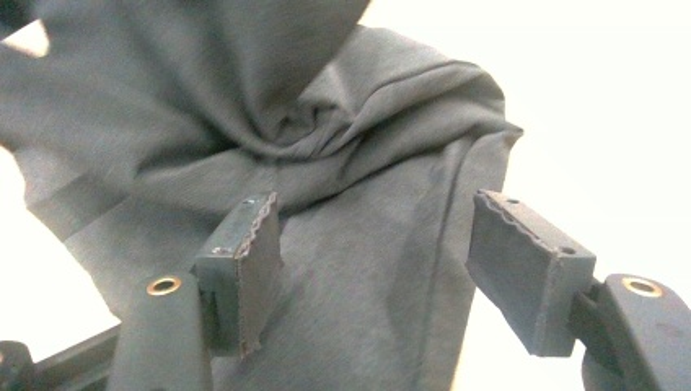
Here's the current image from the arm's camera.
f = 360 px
Do you think point (x=576, y=300) or point (x=548, y=372) is closer to the camera?
point (x=576, y=300)
What's nearer the camera in this picture, point (x=354, y=246) or point (x=652, y=342)?
point (x=652, y=342)
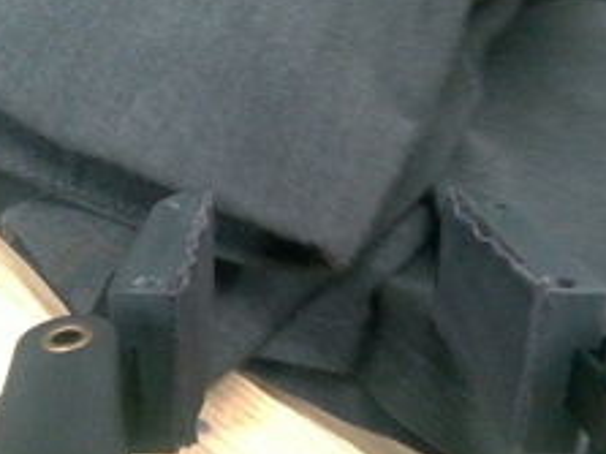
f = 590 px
Do you think point (x=107, y=202) or point (x=150, y=118) is closer to the camera?
point (x=150, y=118)
What's nearer the camera in this picture, point (x=243, y=72) or point (x=406, y=267)?
point (x=243, y=72)
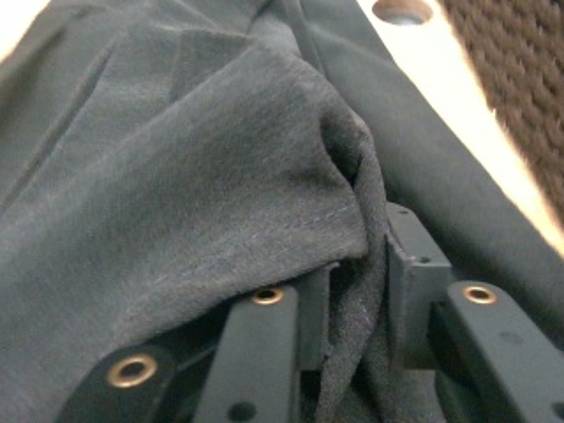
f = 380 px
What's nearer the camera in this picture, point (x=284, y=184) or point (x=251, y=360)?
point (x=251, y=360)
